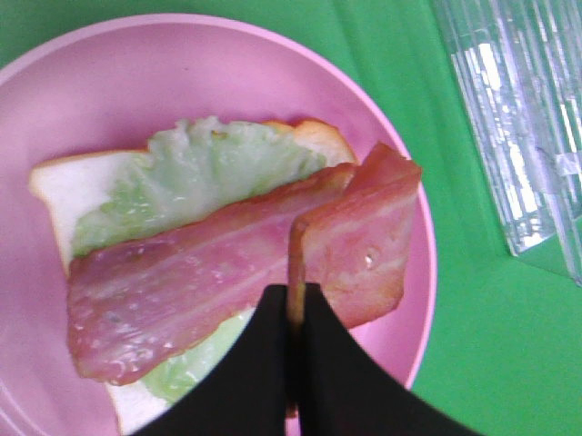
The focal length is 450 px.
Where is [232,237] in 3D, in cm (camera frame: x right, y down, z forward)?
(-2.3, 1.6, 18.0)

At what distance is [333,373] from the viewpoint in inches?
2.99

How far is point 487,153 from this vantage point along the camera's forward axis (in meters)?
0.261

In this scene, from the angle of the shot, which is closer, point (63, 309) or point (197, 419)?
point (197, 419)

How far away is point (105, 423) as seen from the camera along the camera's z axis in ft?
0.604

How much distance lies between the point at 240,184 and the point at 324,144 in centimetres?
4.2

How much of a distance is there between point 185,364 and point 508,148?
0.196 meters

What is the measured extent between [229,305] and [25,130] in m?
0.101

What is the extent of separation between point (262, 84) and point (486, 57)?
0.436 feet

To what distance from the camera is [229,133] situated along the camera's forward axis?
0.182 m

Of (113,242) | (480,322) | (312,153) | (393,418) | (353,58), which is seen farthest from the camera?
(480,322)

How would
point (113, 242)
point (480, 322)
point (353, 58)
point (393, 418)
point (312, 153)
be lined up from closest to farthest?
point (393, 418), point (113, 242), point (312, 153), point (353, 58), point (480, 322)

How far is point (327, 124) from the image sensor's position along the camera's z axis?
0.206 metres

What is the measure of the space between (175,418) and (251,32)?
5.99 inches

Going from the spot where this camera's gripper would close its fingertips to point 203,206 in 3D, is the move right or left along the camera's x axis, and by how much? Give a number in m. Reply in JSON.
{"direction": "left", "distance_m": 0.034}

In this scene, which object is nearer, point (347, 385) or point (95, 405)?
point (347, 385)

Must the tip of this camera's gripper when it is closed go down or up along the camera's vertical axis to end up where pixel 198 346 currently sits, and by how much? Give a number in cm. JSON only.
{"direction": "down", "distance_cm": 2.7}

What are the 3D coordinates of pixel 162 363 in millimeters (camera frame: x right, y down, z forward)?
(-49, 64, 174)

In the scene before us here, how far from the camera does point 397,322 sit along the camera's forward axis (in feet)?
0.732

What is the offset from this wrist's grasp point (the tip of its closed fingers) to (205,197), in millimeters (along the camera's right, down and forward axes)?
(-33, -32, 58)

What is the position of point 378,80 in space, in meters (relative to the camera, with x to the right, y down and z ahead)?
(0.047, -0.062, 0.238)

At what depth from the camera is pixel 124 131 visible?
0.183m

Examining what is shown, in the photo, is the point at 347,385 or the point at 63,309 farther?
the point at 63,309

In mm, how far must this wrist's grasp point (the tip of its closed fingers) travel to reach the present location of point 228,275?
64

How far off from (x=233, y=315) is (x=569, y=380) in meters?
0.258

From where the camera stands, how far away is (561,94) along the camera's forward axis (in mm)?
291

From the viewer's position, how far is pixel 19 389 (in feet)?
0.555
